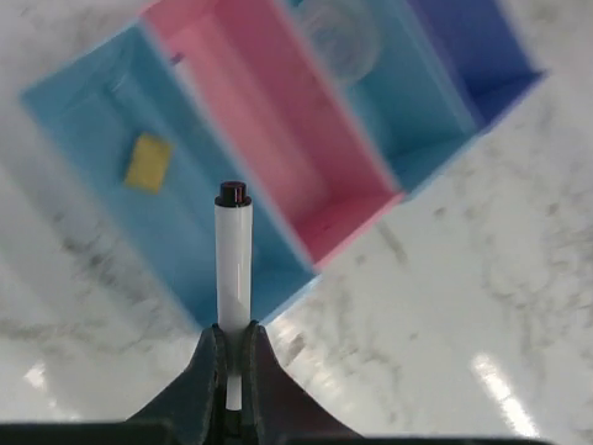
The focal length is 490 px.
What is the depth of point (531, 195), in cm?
43.0
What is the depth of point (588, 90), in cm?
45.2
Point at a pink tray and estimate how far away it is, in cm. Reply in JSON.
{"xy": [229, 33], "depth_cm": 32.0}
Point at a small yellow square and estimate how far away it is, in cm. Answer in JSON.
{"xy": [151, 157], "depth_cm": 29.9}
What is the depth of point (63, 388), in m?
0.302
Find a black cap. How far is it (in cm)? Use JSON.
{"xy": [232, 196], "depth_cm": 12.2}
